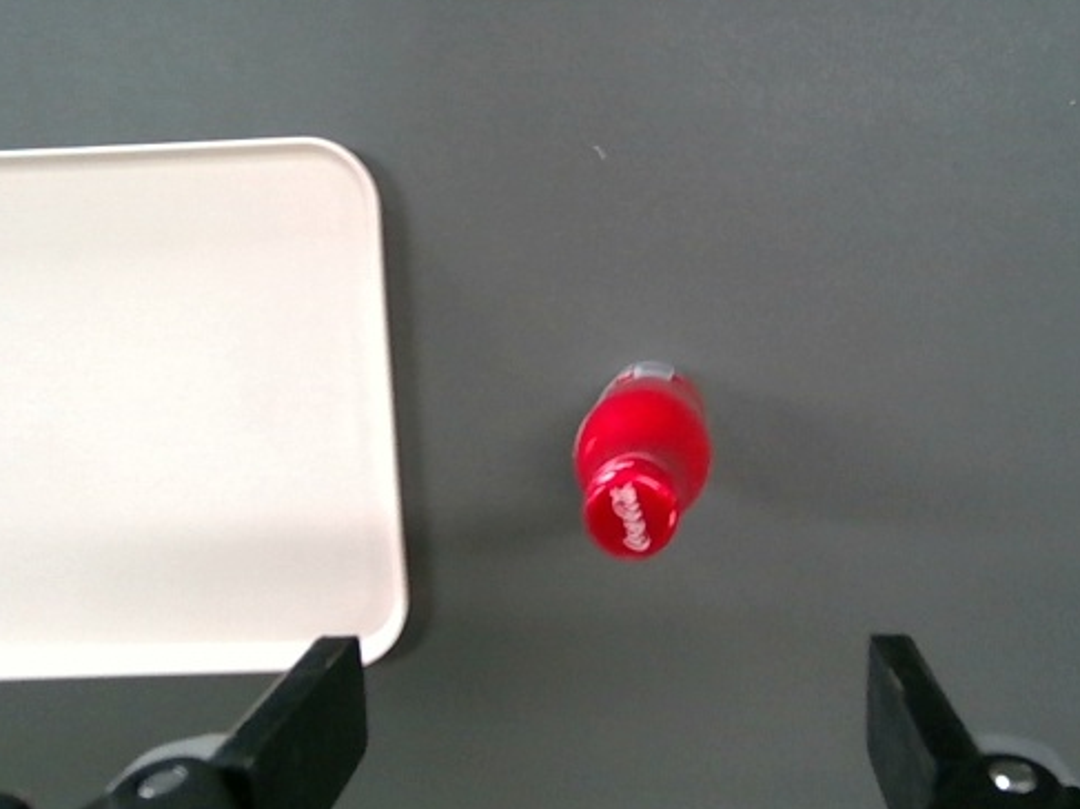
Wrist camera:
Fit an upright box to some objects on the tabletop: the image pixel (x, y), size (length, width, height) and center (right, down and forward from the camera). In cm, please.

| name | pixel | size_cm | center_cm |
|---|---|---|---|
| red bottle | [642, 455] | [4.4, 4.3, 18.5] | [4.3, 0.8, 33.8] |

